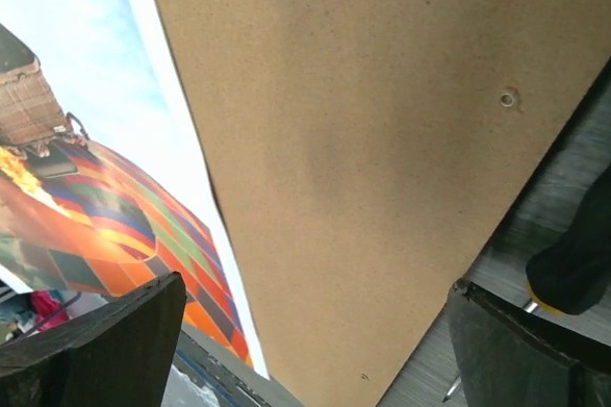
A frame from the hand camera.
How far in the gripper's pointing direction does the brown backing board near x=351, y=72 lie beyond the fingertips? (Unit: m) 0.034 meters more.
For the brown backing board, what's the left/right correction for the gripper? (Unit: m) Looks like 0.011 meters to the right.
